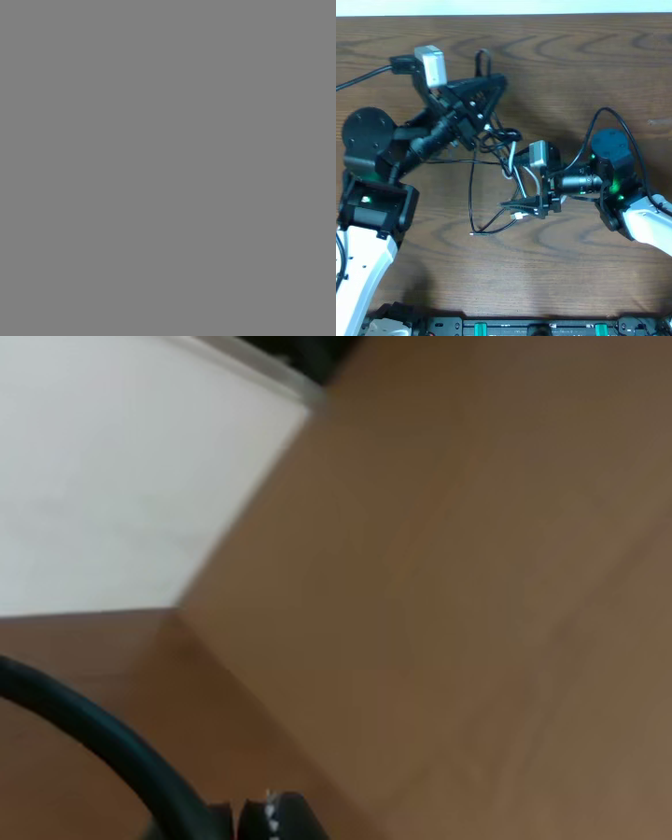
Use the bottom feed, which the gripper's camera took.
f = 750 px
How far are the point at column 551, row 772 and the point at column 420, row 468 from each other? Use inches. Answer: 15.3 inches
In this picture, how far from the camera is the point at column 420, row 468? Use inches. Answer: 37.3 inches
What's the as-the-crow-flies distance from the point at column 378, row 589 to the point at column 420, row 387? Use inches. Answer: 10.2 inches
